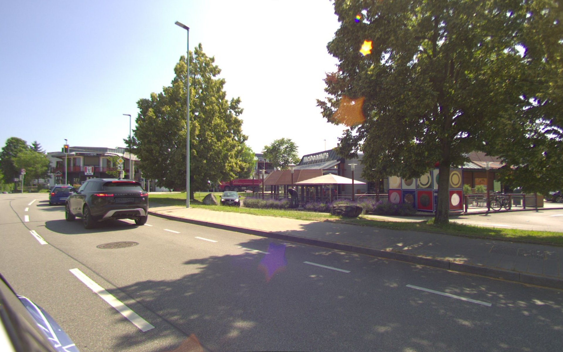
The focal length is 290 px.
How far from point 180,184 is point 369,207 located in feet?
42.8

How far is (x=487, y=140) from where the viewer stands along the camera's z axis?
8.92m

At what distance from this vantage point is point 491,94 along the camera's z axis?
7008mm

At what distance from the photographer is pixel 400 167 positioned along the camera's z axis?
10.0 m

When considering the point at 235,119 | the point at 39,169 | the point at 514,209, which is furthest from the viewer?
the point at 39,169

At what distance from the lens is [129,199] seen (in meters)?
9.41

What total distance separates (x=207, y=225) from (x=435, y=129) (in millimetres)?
8639

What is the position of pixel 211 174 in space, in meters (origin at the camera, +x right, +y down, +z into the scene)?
(-5.30, -0.04, 23.72)

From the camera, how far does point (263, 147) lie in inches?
1838

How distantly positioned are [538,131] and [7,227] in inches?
640

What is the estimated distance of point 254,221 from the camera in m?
11.0

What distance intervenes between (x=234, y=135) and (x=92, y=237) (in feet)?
64.5

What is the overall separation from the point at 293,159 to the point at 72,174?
4414 cm

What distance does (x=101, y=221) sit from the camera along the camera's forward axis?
29.8 ft

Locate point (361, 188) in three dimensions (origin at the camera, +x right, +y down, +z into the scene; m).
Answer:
(7.92, 1.20, 27.45)

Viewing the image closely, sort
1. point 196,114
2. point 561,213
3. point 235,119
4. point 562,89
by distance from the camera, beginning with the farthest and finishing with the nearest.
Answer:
point 235,119, point 196,114, point 561,213, point 562,89

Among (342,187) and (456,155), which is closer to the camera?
(456,155)

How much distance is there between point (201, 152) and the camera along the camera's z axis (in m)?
20.7

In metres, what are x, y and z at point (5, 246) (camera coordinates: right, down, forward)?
(-6.56, 1.68, 7.06)

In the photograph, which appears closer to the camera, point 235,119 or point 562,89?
point 562,89

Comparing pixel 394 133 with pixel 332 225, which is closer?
pixel 394 133

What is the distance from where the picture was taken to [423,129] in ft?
32.9

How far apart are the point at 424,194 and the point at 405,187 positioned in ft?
4.83
